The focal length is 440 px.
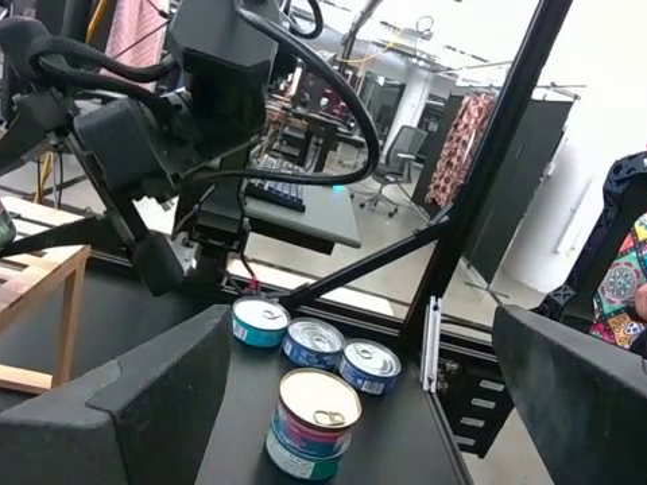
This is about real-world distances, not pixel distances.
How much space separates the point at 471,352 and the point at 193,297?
0.485 m

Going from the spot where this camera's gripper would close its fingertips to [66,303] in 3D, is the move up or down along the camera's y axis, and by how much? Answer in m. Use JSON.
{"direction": "down", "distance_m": 0.036}

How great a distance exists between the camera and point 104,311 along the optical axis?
0.580 metres

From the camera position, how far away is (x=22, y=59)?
0.823 ft

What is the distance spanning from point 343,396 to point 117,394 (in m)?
0.417

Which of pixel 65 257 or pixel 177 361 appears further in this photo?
pixel 65 257

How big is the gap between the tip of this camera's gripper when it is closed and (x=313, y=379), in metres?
0.380

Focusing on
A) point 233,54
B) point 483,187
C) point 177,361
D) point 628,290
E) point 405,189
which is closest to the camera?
point 177,361

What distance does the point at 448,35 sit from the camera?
16.411ft

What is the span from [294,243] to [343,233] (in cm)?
11.8

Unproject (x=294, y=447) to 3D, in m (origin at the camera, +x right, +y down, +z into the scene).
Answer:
(-0.028, 0.199, 0.419)

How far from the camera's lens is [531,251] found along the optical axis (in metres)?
4.120

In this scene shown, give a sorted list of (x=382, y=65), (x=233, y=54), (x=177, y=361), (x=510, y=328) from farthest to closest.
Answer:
(x=382, y=65)
(x=233, y=54)
(x=510, y=328)
(x=177, y=361)

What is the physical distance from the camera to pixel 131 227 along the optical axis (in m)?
0.290

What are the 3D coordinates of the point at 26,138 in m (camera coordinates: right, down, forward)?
(-0.180, -0.063, 0.263)

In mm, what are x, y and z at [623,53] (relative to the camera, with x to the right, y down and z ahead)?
(2601, -1643, 3741)

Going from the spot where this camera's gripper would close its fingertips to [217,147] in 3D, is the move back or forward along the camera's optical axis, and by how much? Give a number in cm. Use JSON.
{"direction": "forward", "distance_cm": 19.6}

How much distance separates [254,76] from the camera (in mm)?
258

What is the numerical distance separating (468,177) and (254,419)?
46.1cm

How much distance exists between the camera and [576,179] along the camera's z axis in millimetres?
3887

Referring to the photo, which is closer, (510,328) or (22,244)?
(510,328)

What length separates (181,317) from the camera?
622mm

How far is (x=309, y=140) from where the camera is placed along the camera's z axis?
3787 mm

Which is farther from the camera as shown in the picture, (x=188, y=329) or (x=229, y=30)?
(x=229, y=30)

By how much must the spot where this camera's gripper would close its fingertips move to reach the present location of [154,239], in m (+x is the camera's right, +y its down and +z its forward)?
(-0.126, -0.022, 0.189)

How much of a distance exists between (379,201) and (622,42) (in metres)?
2.752

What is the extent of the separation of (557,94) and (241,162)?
4220mm
